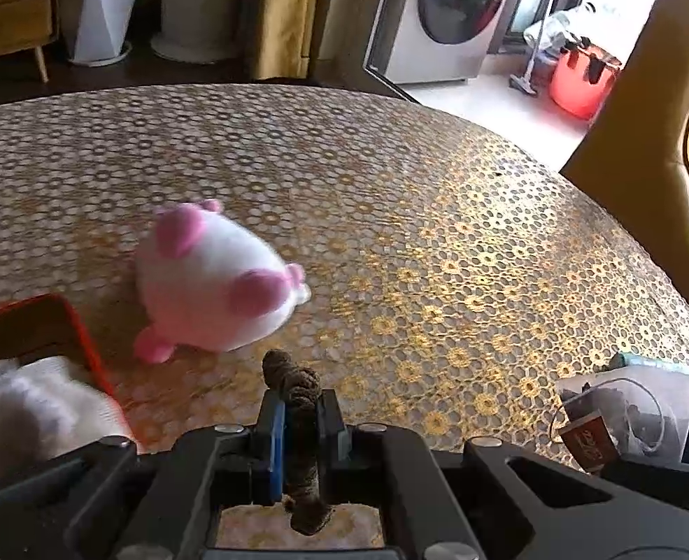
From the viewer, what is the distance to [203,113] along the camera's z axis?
1.932ft

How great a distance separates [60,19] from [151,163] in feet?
4.444

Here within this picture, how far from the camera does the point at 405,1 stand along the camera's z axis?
1652 mm

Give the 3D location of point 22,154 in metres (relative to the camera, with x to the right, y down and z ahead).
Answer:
(-0.342, -0.136, 0.471)

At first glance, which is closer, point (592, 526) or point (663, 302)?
point (592, 526)

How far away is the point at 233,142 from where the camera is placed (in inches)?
22.04

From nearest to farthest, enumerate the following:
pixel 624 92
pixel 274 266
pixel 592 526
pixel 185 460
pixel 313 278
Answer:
pixel 592 526
pixel 185 460
pixel 274 266
pixel 313 278
pixel 624 92

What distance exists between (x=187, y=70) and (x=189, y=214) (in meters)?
1.543

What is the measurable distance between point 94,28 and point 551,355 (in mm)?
1655

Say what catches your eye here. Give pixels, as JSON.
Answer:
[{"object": "bag", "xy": [632, 414]}]

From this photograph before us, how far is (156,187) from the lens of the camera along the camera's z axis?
0.482 metres

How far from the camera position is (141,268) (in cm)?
34.1

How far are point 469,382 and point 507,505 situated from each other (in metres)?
0.353

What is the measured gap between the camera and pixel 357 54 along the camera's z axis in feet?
5.423

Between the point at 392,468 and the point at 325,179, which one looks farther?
the point at 325,179

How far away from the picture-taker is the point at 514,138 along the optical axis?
1969 mm

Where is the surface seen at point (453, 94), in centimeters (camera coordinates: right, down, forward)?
(47.5, -78.7, 210.3)

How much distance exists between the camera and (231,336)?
0.336m
